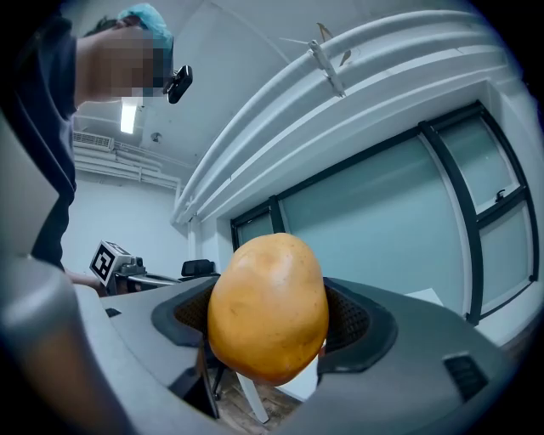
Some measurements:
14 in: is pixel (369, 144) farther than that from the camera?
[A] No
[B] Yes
B
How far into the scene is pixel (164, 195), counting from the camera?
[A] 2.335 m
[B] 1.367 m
A
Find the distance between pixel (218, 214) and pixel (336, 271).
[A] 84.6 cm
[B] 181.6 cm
B
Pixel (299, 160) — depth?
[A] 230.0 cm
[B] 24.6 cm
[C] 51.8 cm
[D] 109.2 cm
D
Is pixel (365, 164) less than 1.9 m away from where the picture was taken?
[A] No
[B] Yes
B
